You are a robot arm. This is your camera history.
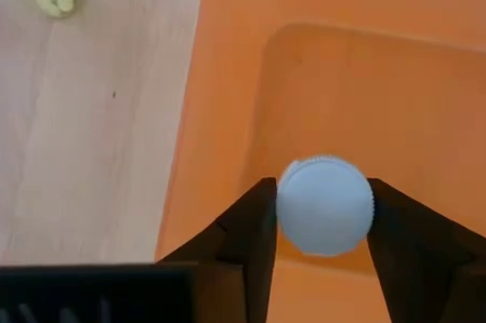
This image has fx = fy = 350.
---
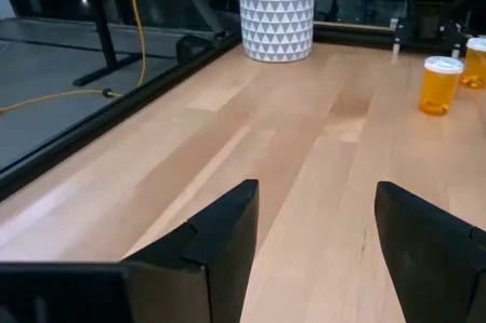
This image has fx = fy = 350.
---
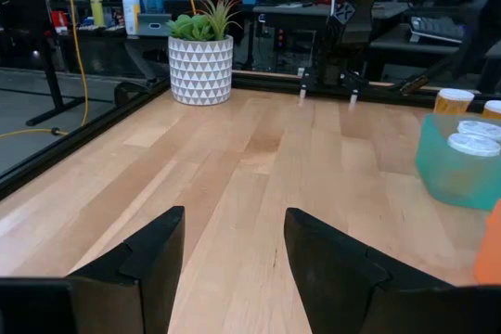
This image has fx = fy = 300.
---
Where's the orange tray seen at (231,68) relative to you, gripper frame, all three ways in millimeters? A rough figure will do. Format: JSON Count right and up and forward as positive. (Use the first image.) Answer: {"right_mm": -37, "up_mm": 30, "forward_mm": 68}
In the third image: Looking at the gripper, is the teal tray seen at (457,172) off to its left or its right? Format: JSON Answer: {"value": "right"}
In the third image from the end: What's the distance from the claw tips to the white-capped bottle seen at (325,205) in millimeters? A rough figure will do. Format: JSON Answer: {"value_mm": 20}
